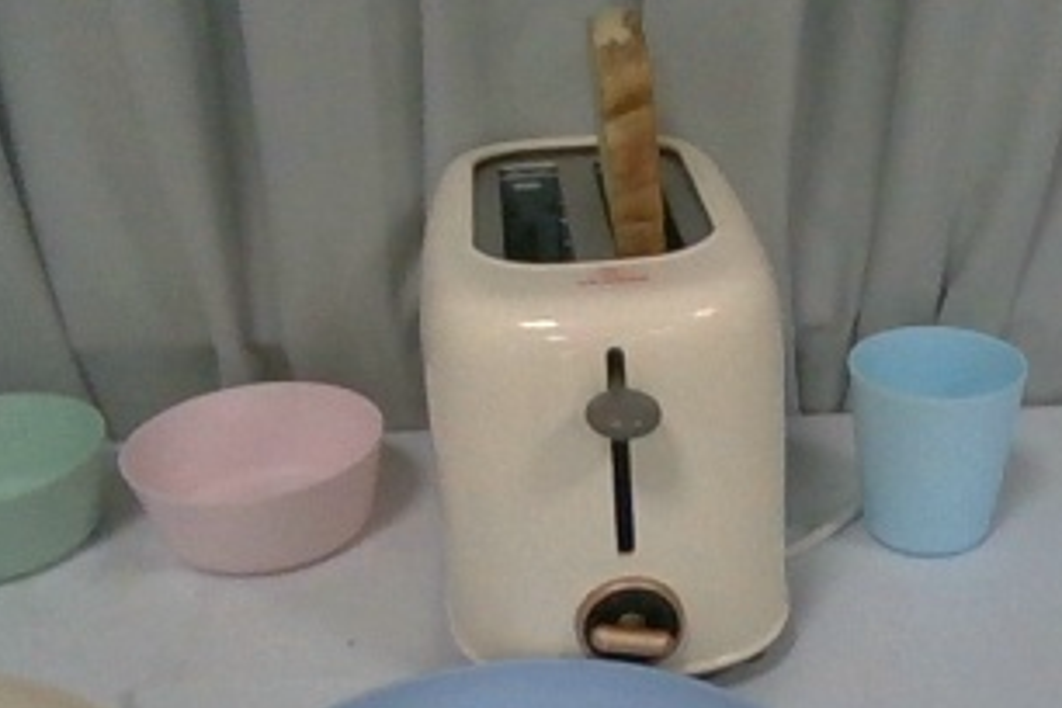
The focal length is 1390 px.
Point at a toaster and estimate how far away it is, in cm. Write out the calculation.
Position in the image: (609, 390)
Opposite edges: (429, 408), (783, 403)
Apparent size = √((783 − 429)² + (408 − 403)²) = 354 px
Real size ≈ 12.5 cm
Distance = focal length × real size / apparent size = 1390 × 12.5 / 354 = 49.1 cm
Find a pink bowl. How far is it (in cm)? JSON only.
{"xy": [220, 459], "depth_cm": 66.7}
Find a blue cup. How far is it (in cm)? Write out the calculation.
Position in the image: (931, 369)
Opposite edges: (937, 327), (937, 553)
Apparent size = 553 − 327 = 226 px
Real size ≈ 10.5 cm
Distance = focal length × real size / apparent size = 1390 × 10.5 / 226 = 64.6 cm
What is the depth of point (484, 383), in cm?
46.7
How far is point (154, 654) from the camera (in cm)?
56.9
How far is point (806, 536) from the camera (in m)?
0.63
